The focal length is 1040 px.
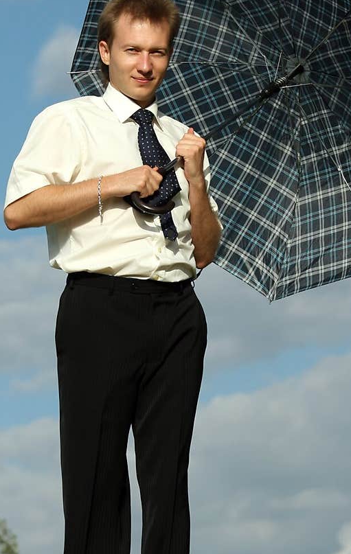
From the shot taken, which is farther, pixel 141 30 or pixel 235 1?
pixel 235 1

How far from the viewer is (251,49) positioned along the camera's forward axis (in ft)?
21.1

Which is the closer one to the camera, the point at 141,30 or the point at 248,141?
the point at 141,30

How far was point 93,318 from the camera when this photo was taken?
532cm

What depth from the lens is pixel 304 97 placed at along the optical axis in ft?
21.5

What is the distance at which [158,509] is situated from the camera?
5505mm

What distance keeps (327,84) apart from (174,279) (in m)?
1.88

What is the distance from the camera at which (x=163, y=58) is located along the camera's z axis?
554 cm

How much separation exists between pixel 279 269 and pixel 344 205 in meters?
0.65

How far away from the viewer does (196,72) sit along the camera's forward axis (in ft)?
21.1

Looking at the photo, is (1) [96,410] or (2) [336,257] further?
(2) [336,257]

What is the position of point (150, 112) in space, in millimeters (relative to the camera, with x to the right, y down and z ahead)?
(-131, -873, 5638)

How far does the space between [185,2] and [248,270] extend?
1672mm

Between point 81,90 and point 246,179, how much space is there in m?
1.13

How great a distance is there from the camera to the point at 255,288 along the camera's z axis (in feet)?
20.9

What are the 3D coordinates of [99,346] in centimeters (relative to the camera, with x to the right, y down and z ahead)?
(-39, 35, 532)

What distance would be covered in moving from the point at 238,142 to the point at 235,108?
0.20 metres

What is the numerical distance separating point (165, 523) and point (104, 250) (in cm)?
149

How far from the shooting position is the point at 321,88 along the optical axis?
6.56 m

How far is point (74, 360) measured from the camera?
5385 millimetres

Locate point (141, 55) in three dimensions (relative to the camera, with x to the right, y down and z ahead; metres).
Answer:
(-0.18, -1.14, 5.49)
